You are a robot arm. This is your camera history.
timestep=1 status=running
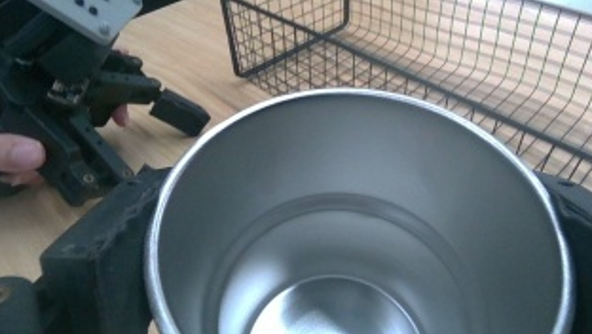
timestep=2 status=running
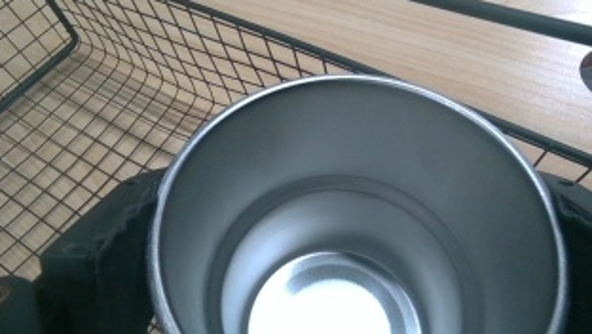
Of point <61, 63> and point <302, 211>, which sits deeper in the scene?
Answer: Point <61, 63>, it's more distant.
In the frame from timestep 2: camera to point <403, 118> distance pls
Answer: I'd say 9.1 cm.
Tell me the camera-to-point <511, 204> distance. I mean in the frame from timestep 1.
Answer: That's 8.0 cm.
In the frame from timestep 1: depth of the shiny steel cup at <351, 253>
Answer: Its depth is about 12.2 cm.
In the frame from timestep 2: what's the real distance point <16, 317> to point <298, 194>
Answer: Roughly 6.8 cm in a straight line.
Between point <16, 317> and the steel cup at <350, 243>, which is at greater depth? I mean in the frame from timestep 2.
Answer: The steel cup at <350, 243> lies farther out.
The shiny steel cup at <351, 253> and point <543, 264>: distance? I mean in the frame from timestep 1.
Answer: Somewhere around 5.8 cm.
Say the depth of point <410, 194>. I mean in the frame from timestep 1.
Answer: Point <410, 194> sits about 9.9 cm away.
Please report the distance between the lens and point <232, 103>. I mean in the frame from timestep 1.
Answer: 36.0 cm from the camera.
